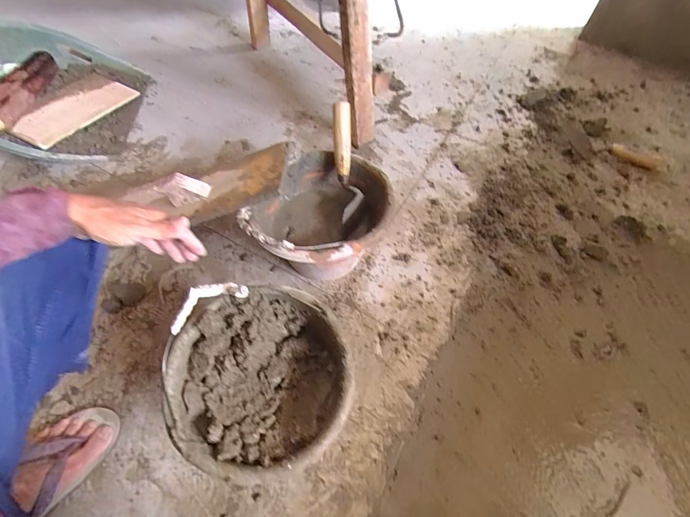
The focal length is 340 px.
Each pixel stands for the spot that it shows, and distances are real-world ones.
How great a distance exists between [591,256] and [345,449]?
659mm

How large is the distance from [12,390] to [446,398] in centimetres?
59.2

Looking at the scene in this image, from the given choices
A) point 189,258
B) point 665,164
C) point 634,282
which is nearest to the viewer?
point 189,258

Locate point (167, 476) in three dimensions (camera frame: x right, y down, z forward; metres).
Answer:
(-0.276, 0.340, 0.528)

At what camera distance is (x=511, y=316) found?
676 mm

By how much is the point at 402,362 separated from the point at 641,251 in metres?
0.604

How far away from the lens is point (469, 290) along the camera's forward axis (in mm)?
708

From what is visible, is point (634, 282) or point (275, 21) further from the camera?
point (275, 21)

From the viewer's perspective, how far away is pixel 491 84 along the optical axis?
1.108m

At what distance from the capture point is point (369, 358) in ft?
2.069

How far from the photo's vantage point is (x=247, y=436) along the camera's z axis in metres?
0.423

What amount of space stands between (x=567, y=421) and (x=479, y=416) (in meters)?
0.145

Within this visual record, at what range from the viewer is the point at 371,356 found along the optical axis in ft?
2.076

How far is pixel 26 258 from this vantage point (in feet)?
1.191

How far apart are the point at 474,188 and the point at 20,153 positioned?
106.8cm

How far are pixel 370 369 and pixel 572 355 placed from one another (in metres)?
0.384

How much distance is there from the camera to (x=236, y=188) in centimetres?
60.0

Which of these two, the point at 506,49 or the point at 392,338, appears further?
the point at 506,49

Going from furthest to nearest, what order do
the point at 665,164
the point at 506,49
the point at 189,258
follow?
1. the point at 506,49
2. the point at 665,164
3. the point at 189,258

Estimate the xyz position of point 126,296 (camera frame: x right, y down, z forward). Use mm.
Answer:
(-437, 76, 678)

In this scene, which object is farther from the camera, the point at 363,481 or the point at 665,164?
the point at 665,164

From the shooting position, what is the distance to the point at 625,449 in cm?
54.8

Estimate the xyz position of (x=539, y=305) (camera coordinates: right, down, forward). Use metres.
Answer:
(0.394, 0.095, 0.686)
